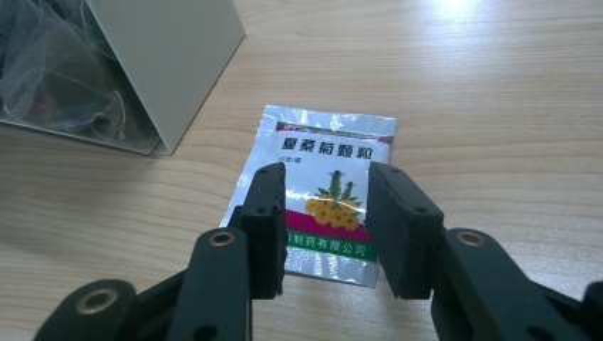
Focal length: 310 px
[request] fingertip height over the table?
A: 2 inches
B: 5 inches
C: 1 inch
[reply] C
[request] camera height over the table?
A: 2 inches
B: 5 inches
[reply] B
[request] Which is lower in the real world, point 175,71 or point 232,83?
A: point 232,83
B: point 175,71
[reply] A
